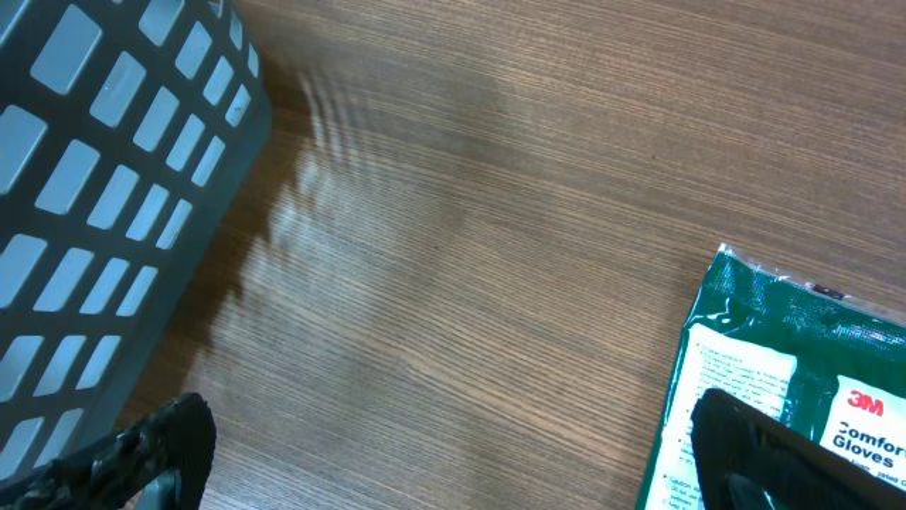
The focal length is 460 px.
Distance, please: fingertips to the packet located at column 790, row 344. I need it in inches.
That's about 8.8 in.
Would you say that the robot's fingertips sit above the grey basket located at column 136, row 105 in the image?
No.
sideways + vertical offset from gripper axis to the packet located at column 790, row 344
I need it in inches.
The gripper should go 6.8 in right and 2.8 in down.
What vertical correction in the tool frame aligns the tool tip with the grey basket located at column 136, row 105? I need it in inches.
It's 1.8 in up.
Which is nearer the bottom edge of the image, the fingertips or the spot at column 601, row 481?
The spot at column 601, row 481 is nearer the bottom of the image than the fingertips.
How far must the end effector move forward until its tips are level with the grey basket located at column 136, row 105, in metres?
0.118 m ahead.
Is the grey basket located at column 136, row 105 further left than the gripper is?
yes
